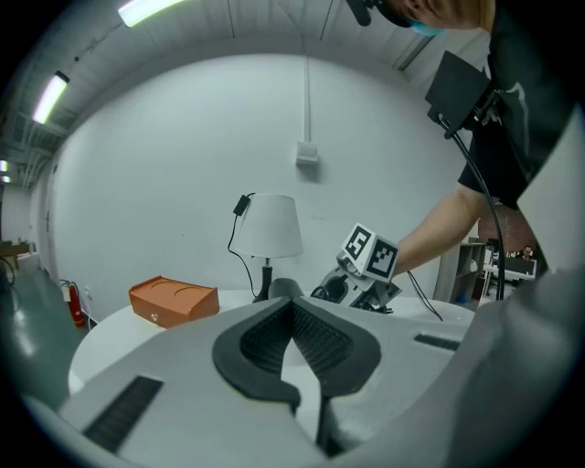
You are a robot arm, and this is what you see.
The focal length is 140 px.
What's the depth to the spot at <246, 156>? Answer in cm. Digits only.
52.3
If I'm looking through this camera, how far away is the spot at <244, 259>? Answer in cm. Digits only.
54.4
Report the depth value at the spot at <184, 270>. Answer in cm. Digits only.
51.4
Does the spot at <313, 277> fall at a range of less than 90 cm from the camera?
yes
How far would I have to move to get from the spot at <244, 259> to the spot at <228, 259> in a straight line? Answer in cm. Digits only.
6.6
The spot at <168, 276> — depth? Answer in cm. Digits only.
50.5
